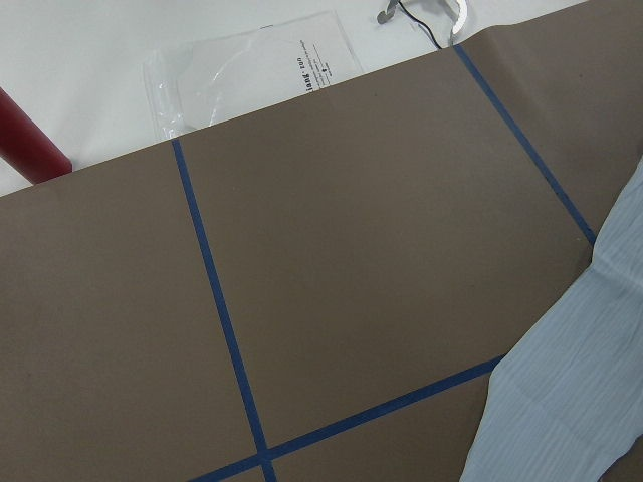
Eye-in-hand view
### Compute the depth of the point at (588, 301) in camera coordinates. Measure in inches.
In camera coordinates, the point at (588, 301) has a depth of 18.7 inches.

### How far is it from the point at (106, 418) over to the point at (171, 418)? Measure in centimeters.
Between the point at (106, 418) and the point at (171, 418), the distance is 6.5 centimeters.

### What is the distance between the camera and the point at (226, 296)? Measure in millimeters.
The depth of the point at (226, 296) is 507 millimeters.

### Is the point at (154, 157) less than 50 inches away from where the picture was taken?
yes

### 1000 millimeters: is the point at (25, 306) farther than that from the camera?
no

